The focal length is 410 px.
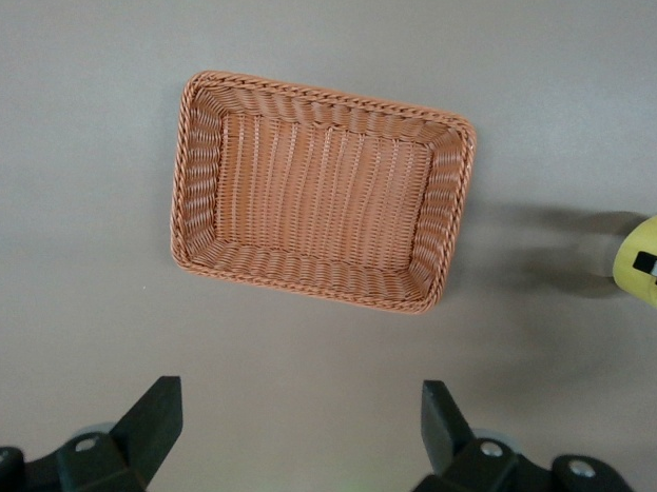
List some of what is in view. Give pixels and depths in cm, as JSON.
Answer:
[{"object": "brown basket", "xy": [197, 179], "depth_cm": 51.5}, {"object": "tape", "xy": [641, 262], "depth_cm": 47.6}]

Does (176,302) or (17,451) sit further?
(176,302)

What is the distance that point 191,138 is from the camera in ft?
1.606

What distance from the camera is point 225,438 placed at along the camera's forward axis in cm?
63.3

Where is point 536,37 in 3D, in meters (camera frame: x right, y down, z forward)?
(0.253, -0.255, 0.495)

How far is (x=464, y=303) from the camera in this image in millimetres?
572

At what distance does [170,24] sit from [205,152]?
16.5 centimetres

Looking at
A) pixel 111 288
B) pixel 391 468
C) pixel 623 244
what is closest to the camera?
pixel 623 244

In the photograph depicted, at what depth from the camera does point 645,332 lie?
570 mm

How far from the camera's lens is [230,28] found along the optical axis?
0.508m

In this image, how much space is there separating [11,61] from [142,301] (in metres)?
0.356

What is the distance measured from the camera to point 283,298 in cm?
58.2

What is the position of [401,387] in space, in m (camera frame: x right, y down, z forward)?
(0.108, 0.209, 0.603)

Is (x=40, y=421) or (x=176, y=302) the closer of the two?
(x=176, y=302)

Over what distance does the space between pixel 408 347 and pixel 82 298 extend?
0.481 metres

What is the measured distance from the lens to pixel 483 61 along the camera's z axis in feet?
1.653

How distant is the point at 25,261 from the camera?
1.920ft

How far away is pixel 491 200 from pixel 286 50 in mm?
328
